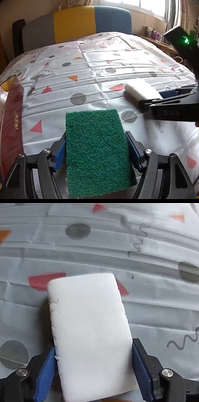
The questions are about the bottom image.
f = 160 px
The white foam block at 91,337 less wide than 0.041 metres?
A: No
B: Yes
A

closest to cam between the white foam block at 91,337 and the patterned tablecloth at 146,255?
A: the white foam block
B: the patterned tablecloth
A

